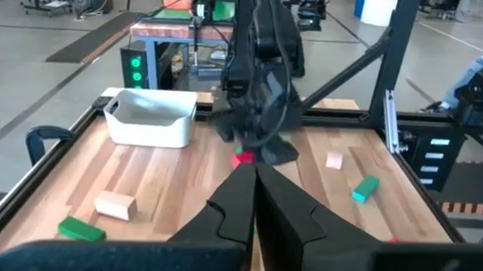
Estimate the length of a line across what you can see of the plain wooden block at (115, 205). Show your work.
Actual span: about 7.0 cm
Edges: (95, 200), (135, 210)
Span in pixels = sqrt((135 - 95)^2 + (210 - 200)^2) = 41 px
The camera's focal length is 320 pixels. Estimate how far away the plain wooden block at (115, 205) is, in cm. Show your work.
Distance from the camera = focal length * actual span / span in pixels = 320 * 7.0 / 41 = 54.6 cm
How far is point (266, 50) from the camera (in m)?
0.474
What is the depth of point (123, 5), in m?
5.324
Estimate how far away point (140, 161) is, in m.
0.681
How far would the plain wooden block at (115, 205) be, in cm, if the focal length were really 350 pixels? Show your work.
Distance from the camera = focal length * actual span / span in pixels = 350 * 7.0 / 41 = 59.8 cm
